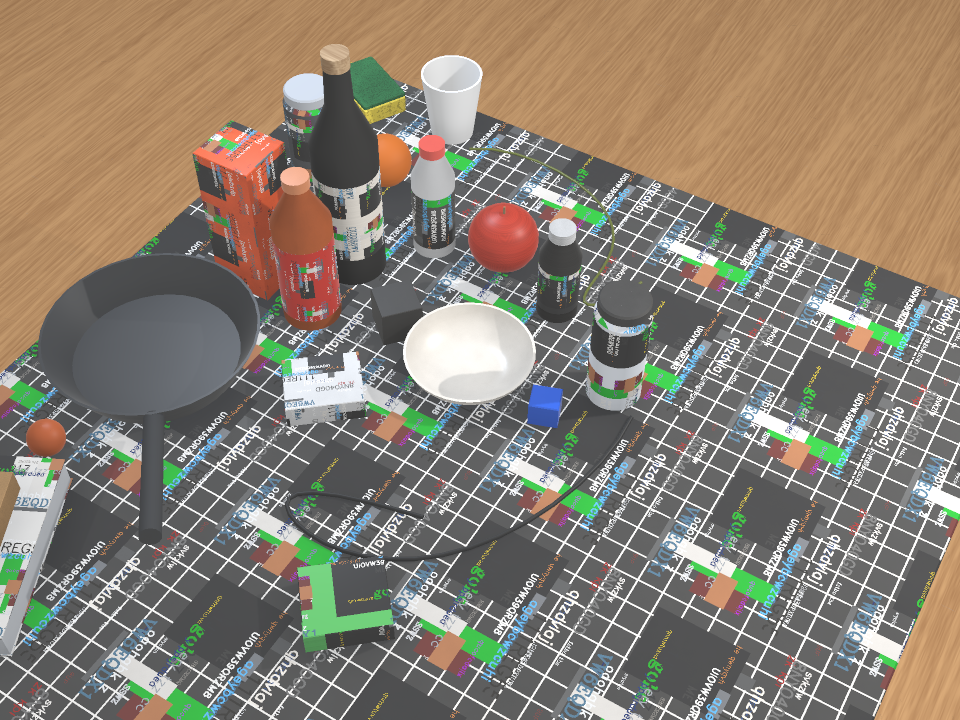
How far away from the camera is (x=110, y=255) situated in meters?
2.71

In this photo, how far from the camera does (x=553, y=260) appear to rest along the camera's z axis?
138.7 centimetres

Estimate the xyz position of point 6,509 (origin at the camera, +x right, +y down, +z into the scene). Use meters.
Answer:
(-0.459, 0.145, 1.224)

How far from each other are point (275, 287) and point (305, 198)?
0.18 metres

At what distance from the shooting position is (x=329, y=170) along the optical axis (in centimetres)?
136.3

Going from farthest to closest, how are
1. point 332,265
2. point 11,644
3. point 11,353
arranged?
point 11,353, point 332,265, point 11,644

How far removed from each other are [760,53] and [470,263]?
1.95 meters

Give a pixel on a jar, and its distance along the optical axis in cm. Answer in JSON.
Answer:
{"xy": [619, 344], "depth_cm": 128.4}

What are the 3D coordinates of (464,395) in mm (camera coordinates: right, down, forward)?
(-17, 39, 1380)

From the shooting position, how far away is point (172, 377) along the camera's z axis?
1393mm

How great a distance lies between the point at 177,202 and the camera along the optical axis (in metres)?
2.82

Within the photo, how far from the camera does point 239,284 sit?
143.5 cm

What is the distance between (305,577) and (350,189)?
434mm

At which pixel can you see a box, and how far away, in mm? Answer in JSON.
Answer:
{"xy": [323, 389], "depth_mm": 1351}

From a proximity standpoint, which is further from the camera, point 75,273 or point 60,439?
point 75,273

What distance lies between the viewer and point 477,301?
58.18 inches

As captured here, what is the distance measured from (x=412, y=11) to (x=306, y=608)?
2.42 metres

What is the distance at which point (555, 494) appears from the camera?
4.264 ft

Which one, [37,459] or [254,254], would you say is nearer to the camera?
[37,459]
